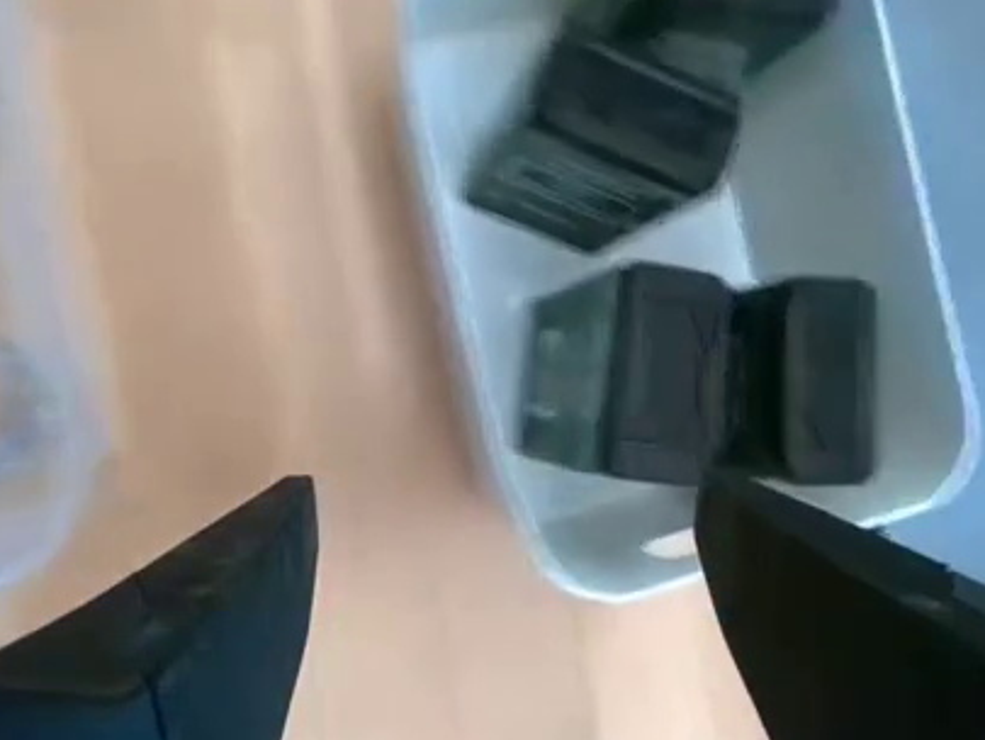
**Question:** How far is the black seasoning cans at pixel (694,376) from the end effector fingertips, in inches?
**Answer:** 4.8 in.

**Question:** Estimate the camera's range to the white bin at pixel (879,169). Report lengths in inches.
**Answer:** 9.1 in.

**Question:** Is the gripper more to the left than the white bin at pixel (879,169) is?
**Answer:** Yes.

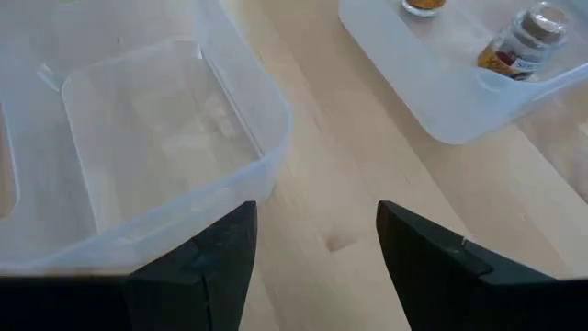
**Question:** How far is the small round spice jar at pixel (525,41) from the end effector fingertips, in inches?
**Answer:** 8.7 in.

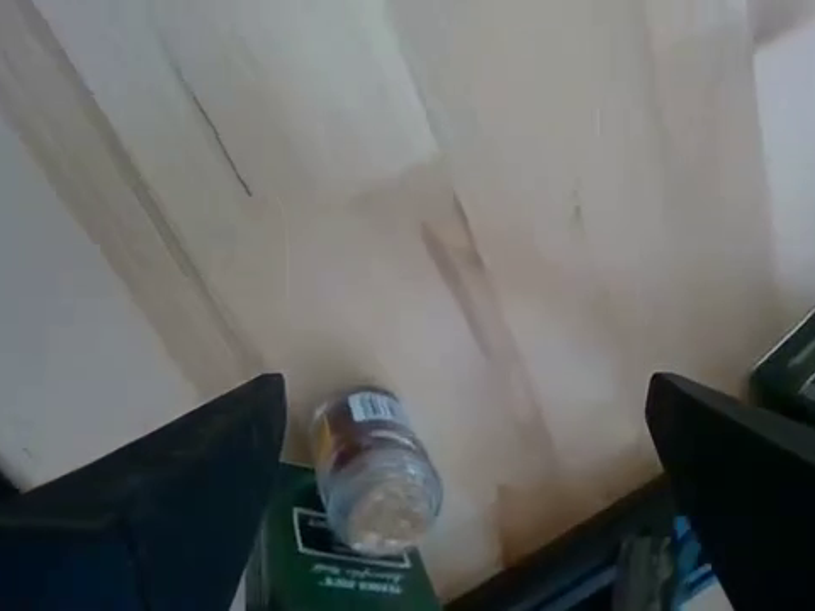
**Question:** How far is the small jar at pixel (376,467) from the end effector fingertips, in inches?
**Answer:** 3.5 in.

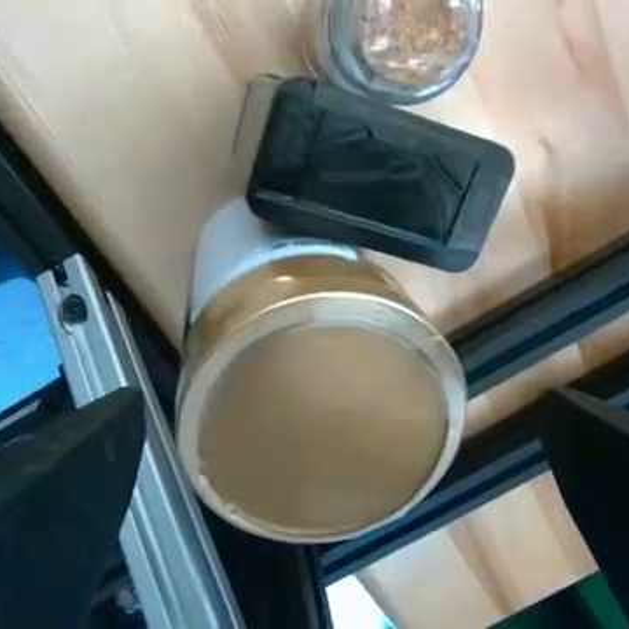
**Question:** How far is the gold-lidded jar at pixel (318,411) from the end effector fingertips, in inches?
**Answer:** 0.3 in.

